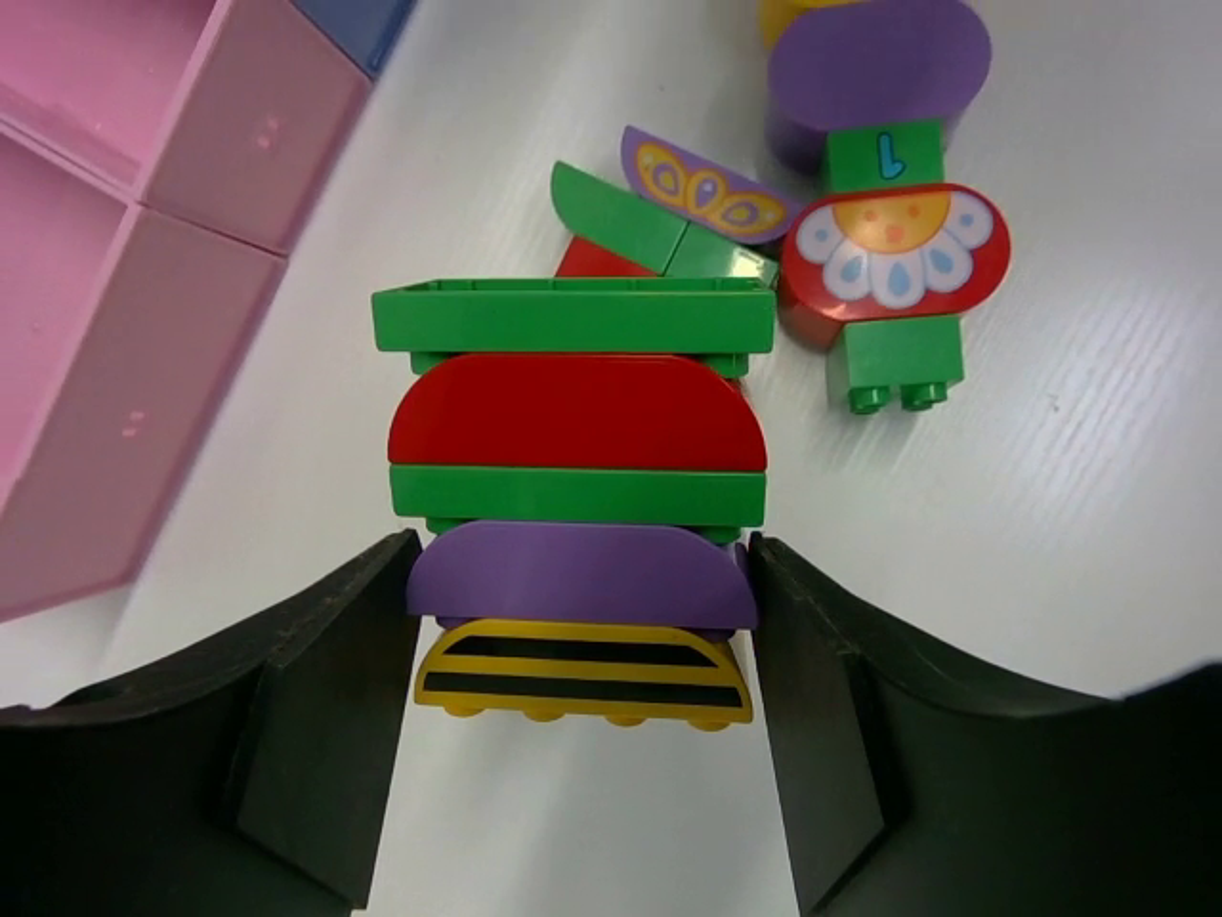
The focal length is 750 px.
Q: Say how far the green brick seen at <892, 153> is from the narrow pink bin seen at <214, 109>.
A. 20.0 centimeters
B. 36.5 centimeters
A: A.
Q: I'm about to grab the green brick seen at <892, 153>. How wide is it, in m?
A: 0.018 meters.
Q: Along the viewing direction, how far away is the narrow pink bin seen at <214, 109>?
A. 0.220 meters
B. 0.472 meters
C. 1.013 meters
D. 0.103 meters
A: A.
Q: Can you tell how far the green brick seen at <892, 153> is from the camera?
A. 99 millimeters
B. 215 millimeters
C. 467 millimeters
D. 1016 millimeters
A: B.
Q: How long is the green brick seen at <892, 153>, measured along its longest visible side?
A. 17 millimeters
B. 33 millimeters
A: B.
